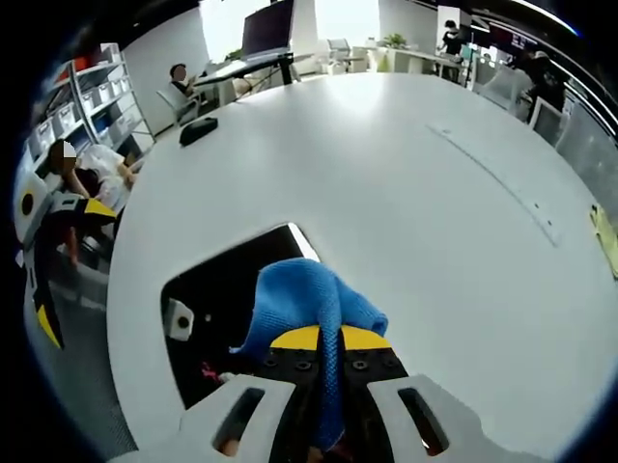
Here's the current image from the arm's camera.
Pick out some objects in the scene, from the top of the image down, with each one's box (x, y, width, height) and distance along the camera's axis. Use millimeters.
1. office chair: [156, 82, 44, 43]; 1517 mm
2. black pouch: [179, 118, 39, 29]; 338 mm

